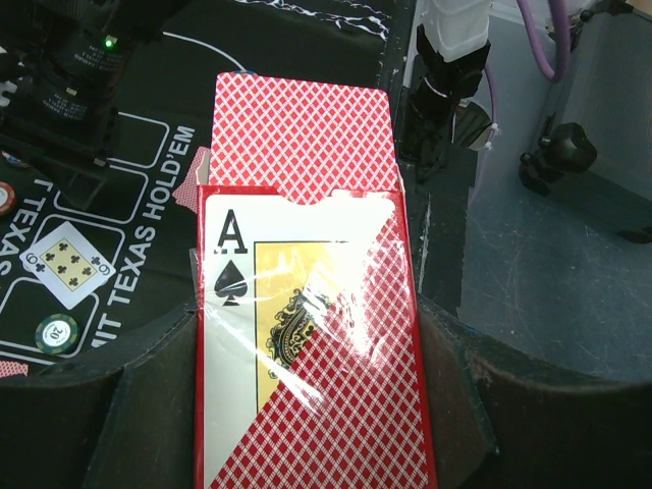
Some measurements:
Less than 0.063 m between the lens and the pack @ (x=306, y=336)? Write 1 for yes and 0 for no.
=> 0
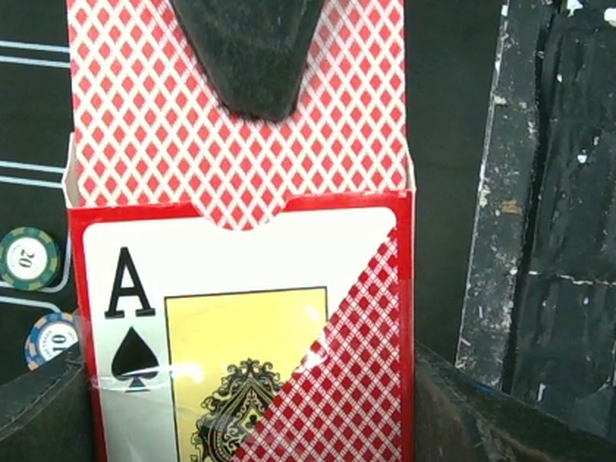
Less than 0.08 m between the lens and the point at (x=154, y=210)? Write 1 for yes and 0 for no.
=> 0
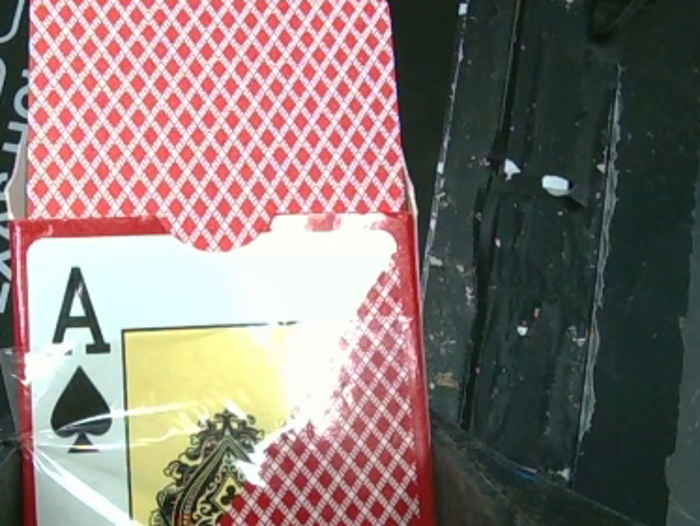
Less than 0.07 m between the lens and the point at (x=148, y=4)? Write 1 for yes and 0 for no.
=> 0
